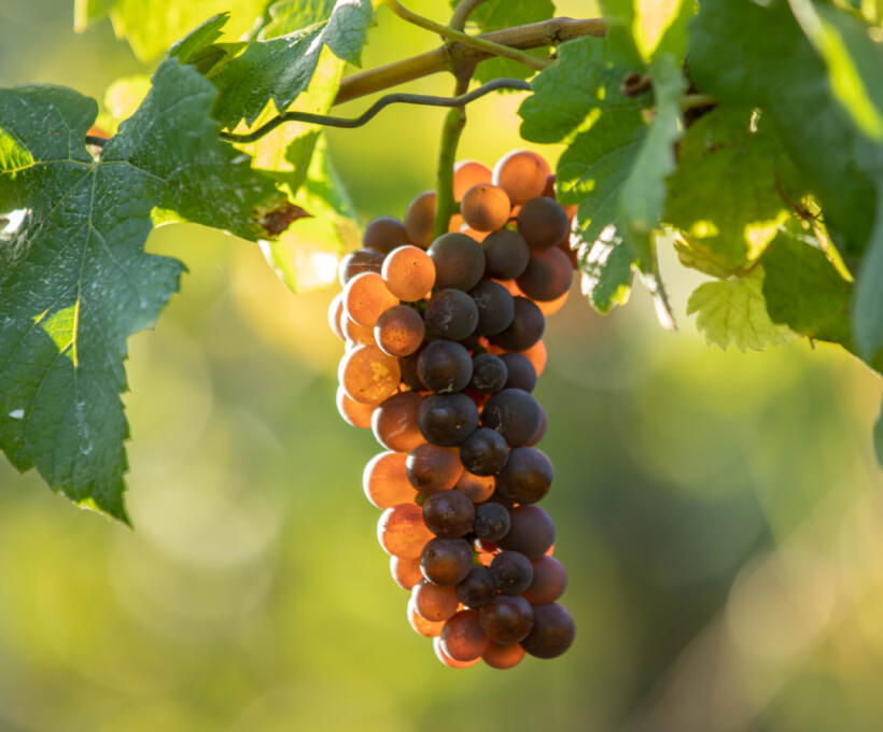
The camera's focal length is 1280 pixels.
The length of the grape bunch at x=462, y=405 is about 5 inches.
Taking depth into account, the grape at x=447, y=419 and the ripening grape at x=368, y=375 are 1 inch apart.
